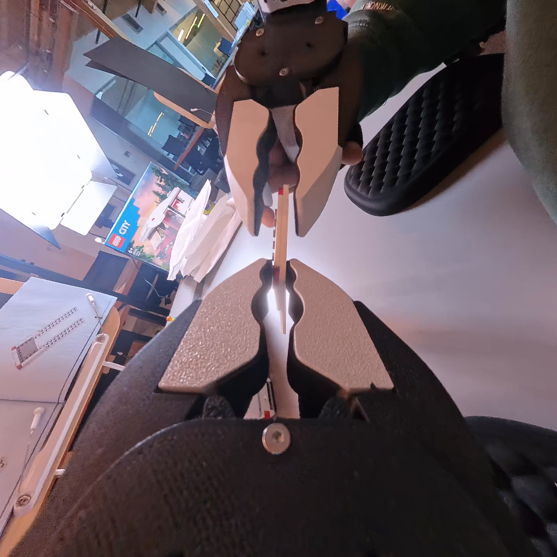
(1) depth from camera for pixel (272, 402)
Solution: Close to 0.264 m.
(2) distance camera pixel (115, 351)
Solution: It's about 1.483 m away.
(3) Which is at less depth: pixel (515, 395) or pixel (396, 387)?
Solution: The closer one is pixel (396, 387).
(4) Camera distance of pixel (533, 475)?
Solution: Looks like 0.111 m.
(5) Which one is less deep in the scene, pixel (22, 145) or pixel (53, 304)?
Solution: The nearer one is pixel (53, 304).
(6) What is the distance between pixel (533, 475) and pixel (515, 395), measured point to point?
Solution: Roughly 0.041 m in a straight line.
